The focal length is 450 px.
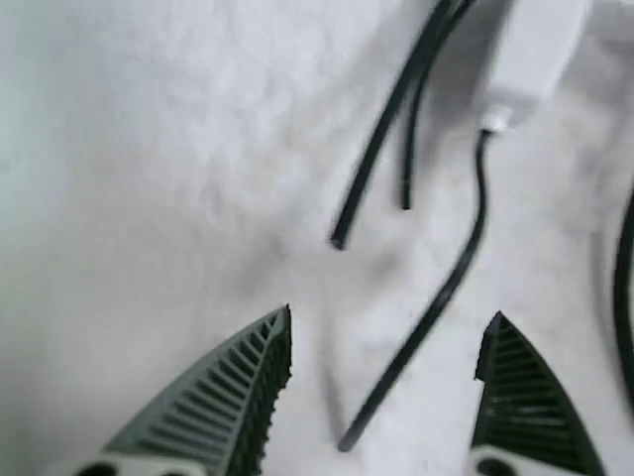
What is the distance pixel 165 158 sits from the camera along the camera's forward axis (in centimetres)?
16.0

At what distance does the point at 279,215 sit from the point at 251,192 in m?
0.013

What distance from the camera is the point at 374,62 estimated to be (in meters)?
0.153

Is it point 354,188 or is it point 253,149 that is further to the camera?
point 253,149

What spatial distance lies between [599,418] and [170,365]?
14.8 centimetres

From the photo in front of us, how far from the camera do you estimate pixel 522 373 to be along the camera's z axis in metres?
0.095

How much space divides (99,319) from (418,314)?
11.4 cm

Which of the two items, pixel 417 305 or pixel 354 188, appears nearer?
pixel 354 188

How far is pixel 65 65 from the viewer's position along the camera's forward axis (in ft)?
0.532

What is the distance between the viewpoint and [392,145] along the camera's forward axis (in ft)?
0.502

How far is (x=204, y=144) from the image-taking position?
0.520 ft

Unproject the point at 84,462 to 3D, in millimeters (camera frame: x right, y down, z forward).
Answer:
(-38, 36, 72)

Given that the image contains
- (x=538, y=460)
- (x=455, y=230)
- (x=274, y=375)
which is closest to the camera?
(x=538, y=460)

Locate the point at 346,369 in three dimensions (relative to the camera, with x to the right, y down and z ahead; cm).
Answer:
(1.0, 4.6, 15.6)

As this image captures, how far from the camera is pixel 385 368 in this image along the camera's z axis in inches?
6.09

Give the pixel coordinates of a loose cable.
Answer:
(425, 318)

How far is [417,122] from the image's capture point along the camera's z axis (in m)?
0.150

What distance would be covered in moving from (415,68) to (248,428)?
0.104 m

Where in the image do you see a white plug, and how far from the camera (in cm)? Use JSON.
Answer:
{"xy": [540, 50], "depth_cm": 11.9}
